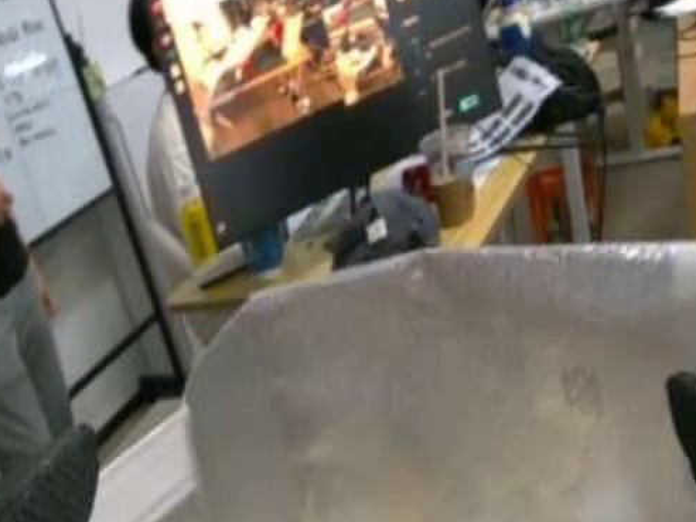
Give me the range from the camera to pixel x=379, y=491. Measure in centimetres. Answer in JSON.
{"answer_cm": 38.8}

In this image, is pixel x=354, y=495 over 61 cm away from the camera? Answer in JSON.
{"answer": false}

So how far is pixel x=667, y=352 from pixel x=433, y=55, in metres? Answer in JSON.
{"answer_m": 0.997}

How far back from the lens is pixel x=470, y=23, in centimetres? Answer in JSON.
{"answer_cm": 124.9}

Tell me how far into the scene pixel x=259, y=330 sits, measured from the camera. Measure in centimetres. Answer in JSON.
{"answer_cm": 38.7}

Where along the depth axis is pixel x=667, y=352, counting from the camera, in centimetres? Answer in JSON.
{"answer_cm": 28.4}

